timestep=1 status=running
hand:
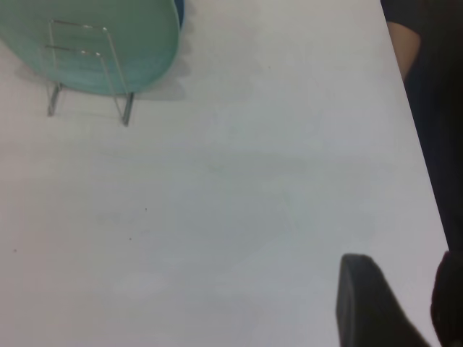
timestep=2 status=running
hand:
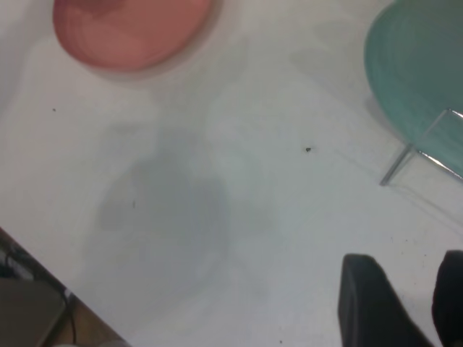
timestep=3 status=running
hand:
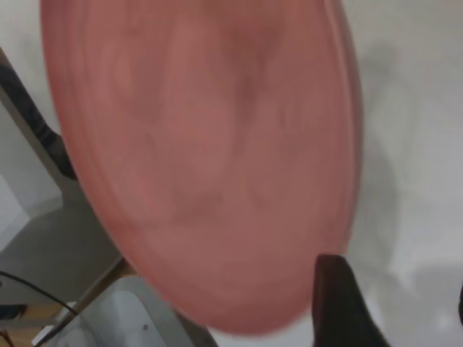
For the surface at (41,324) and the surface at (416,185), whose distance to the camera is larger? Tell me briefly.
Probably the surface at (41,324).
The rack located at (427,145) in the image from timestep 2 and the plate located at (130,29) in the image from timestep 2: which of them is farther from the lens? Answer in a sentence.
My answer is the plate.
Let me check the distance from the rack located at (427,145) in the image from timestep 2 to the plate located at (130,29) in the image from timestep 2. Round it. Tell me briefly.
Estimated: 34 centimeters.
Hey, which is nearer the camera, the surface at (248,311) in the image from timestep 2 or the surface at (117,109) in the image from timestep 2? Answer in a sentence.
I'd say the surface at (248,311) in the image from timestep 2.
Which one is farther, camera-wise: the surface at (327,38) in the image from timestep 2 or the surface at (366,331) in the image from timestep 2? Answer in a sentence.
The farther one is the surface at (327,38) in the image from timestep 2.
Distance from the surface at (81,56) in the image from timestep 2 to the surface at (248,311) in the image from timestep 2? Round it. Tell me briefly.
Estimated: 34 centimeters.
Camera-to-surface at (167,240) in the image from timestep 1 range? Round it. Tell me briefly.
Close to 44 centimeters.
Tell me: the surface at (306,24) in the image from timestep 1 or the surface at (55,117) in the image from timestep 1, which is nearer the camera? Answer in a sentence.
It looks like the surface at (55,117) in the image from timestep 1 is nearer.
